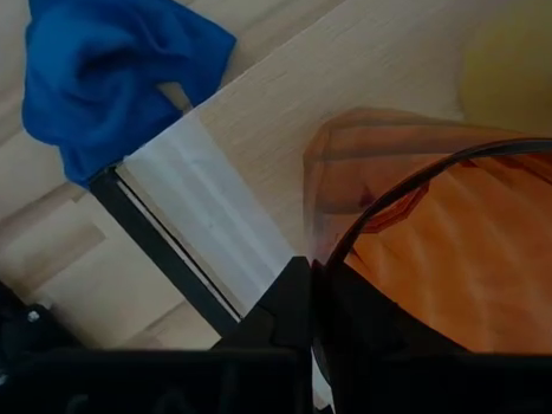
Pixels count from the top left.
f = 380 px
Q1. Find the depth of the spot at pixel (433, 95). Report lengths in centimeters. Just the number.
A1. 21.1

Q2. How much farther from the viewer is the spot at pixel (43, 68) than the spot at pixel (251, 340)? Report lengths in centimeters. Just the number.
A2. 19.7

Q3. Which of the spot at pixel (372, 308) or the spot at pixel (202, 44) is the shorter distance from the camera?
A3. spot at pixel (372, 308)

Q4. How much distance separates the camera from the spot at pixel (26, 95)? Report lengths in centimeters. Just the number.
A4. 26.8

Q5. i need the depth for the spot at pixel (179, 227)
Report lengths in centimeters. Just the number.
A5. 20.3

